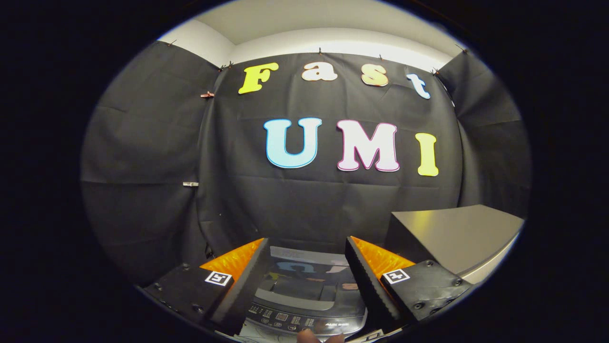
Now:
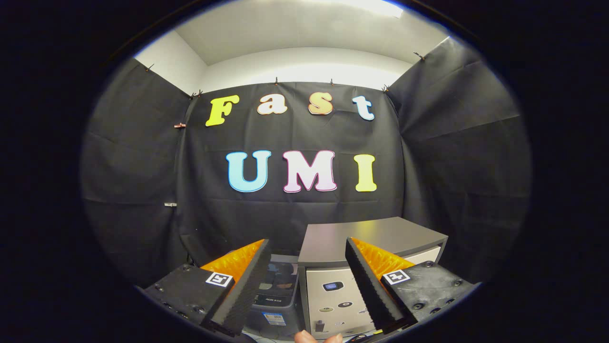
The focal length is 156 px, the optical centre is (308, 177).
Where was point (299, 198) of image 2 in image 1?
[355, 178]
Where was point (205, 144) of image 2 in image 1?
[237, 112]
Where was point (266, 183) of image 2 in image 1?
[316, 157]
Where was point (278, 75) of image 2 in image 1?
[321, 47]
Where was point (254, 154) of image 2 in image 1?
[300, 122]
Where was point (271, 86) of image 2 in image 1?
[315, 56]
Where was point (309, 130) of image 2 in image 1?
[365, 100]
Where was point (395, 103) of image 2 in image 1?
[447, 86]
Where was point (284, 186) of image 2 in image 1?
[338, 163]
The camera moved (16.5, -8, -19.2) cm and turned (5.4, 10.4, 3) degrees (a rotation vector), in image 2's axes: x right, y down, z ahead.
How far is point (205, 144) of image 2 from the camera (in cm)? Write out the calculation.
In image 1: (237, 112)
Lens distortion: too large to triangulate
Depth by eye ≈ 99.7 cm
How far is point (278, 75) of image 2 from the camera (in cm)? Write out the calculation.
In image 1: (321, 47)
Lens distortion: too large to triangulate
Depth by eye ≈ 112.9 cm
